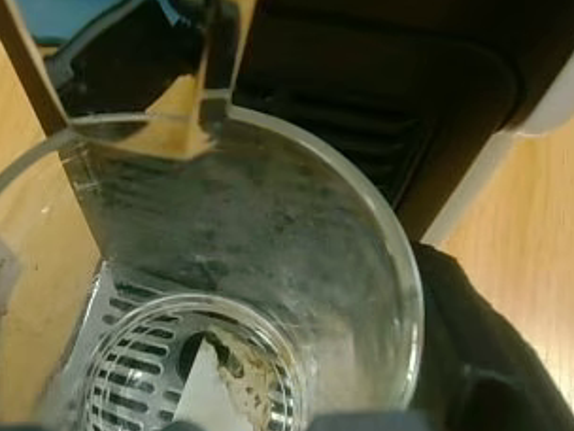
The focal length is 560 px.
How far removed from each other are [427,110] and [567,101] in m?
0.02

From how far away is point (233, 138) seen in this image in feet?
0.33

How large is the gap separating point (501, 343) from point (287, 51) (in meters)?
0.06

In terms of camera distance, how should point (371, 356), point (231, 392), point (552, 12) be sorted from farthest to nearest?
point (231, 392), point (371, 356), point (552, 12)

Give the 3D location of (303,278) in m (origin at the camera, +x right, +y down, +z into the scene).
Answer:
(0.003, 0.014, 0.123)

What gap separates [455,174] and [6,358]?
90 millimetres

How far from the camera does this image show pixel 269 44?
88 mm

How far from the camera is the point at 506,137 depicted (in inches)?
3.88

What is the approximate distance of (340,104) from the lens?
9.7 cm

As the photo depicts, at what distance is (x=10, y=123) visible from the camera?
232 millimetres

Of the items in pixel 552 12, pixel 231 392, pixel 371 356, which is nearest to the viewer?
pixel 552 12

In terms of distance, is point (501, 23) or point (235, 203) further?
point (235, 203)

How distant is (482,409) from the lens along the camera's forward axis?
87 mm

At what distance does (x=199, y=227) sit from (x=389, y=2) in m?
0.06

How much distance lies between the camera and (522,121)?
9.4 cm

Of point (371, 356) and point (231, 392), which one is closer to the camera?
point (371, 356)

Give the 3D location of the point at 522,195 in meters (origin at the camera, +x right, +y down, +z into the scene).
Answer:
(0.085, -0.006, 0.231)

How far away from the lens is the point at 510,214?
0.23 meters

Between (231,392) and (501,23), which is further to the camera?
(231,392)

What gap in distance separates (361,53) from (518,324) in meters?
0.15

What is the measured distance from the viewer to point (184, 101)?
0.307 feet

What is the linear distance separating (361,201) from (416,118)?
0.049 ft

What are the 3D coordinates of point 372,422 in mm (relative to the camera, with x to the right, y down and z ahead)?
(9, 21, 58)
